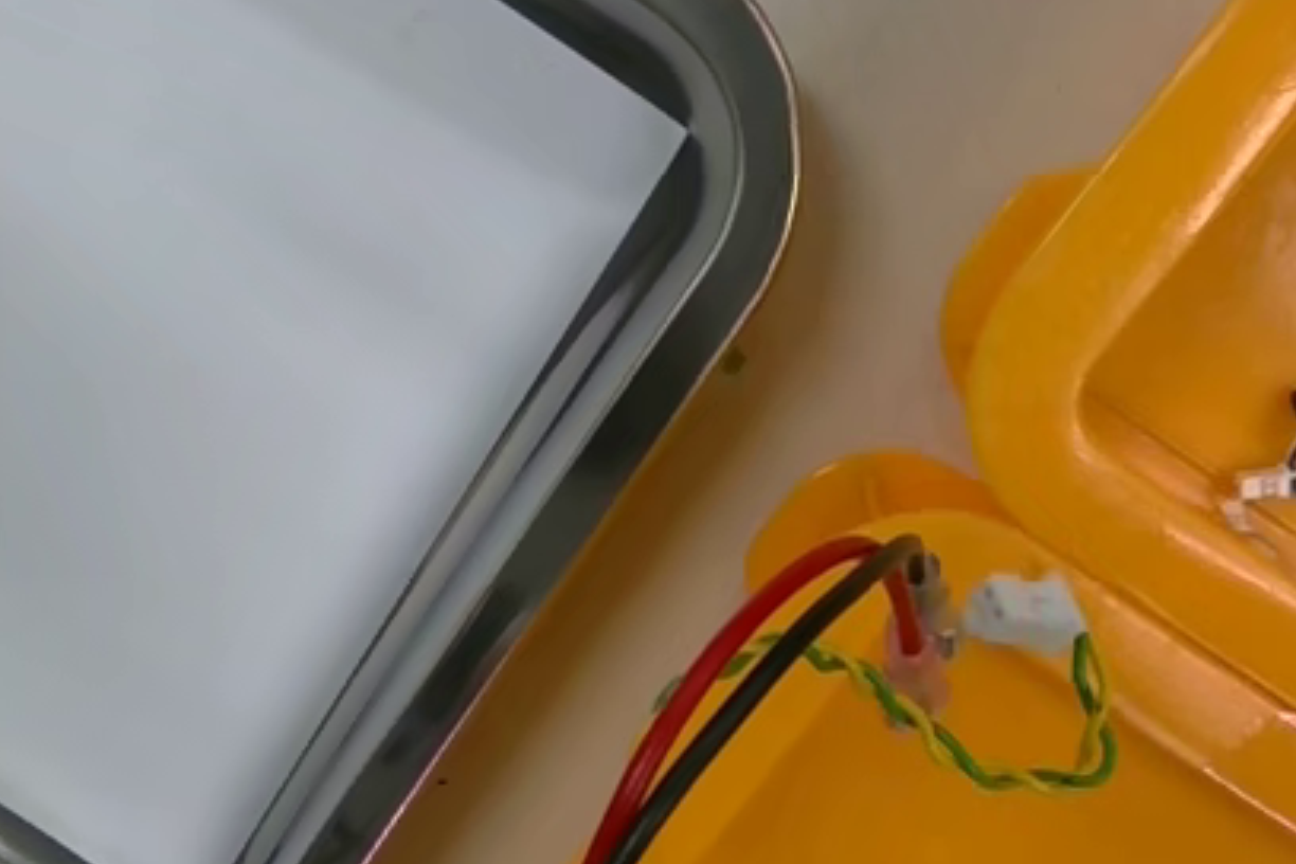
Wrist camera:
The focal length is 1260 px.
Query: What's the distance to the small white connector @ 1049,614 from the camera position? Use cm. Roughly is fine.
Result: 18 cm
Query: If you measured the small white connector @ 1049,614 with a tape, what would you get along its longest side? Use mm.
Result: 16 mm
